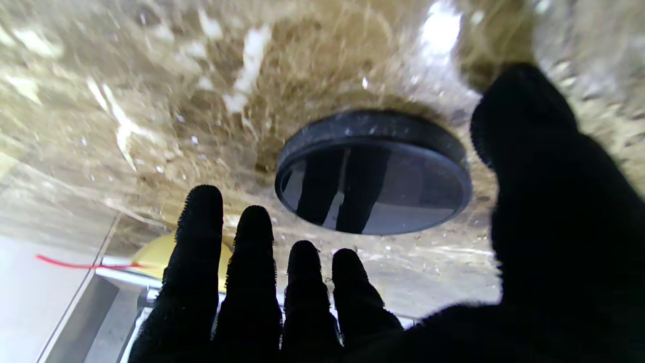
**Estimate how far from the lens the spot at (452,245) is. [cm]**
19.6 centimeters.

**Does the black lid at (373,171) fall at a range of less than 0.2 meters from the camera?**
yes

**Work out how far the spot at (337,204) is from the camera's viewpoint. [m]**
Roughly 0.133 meters from the viewpoint.

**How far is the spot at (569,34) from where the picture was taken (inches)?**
I'd estimate 2.7 inches.

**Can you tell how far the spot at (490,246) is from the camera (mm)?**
The camera is 186 millimeters from the spot at (490,246).

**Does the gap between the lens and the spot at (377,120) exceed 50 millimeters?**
yes

